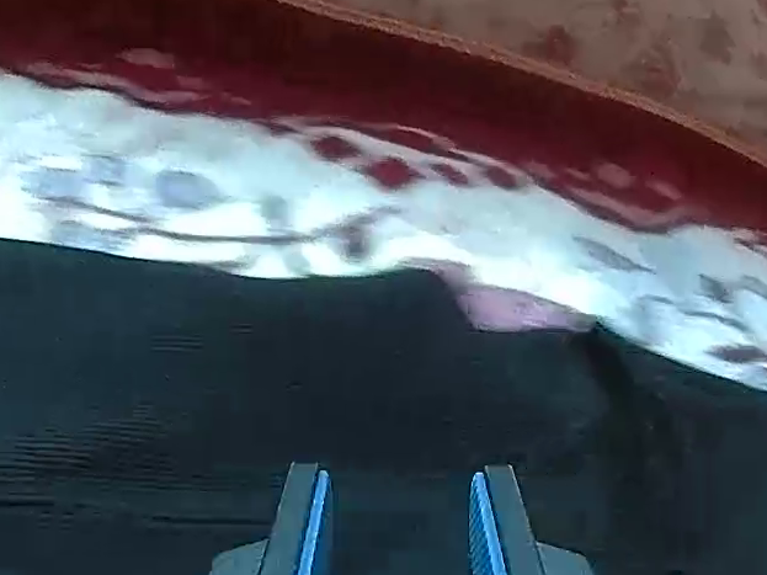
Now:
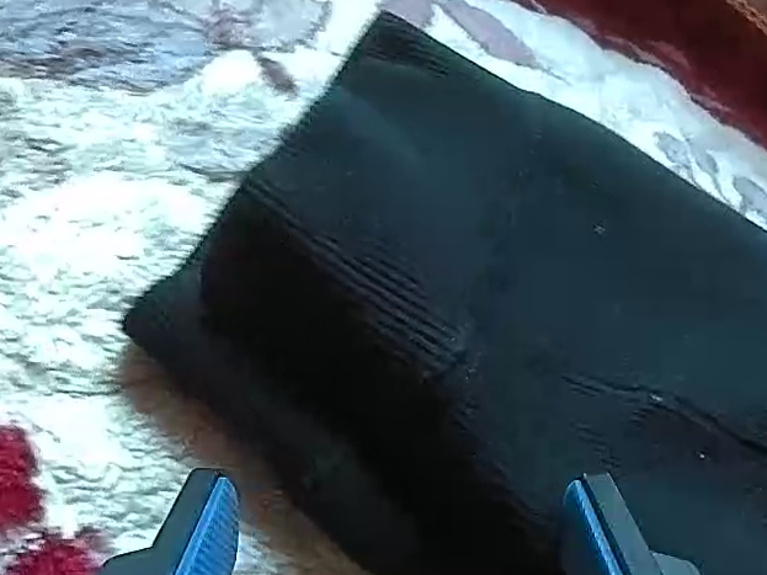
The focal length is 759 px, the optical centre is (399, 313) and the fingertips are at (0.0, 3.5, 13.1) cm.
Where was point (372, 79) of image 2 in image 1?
out of view
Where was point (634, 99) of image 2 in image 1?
[32, 142]
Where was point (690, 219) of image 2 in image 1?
out of view
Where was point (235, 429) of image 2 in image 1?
out of view
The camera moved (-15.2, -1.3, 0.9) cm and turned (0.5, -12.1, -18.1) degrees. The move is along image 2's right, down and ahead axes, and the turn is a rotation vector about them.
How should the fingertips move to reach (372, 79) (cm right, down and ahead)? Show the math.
Match in image 1: out of view, so can't triangulate
Depth: about 17.0 cm
Right of the camera: about -0.6 cm
Down from the camera: about -5.4 cm
Offset = (right, down, depth) - fingertips = (-0.6, -5.4, 17.0) - (0.0, 3.5, 13.1) = (-0.6, -8.9, 3.9) cm
Is that point where the fingertips would close? no
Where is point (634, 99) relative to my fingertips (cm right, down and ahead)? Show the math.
Match in image 1: (32, 142)
Lens distortion: too large to triangulate
Depth: about 28.4 cm
Right of the camera: about 9.4 cm
Down from the camera: about -8.5 cm
Offset = (right, down, depth) - fingertips = (9.4, -8.5, 28.4) - (0.0, 3.5, 13.1) = (9.4, -12.0, 15.3) cm
Is that point where the fingertips would close? no
